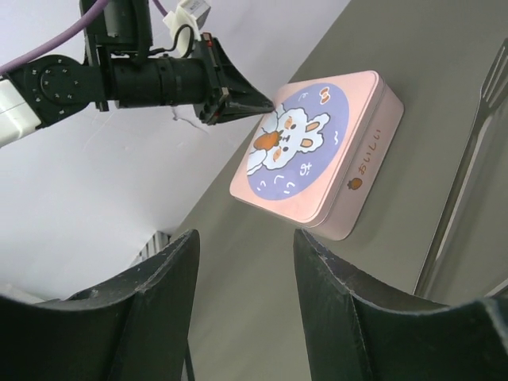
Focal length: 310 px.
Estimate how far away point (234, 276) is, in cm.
46.0
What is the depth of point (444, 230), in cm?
26.9
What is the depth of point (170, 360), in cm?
9.3
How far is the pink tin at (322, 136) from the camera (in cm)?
35.1
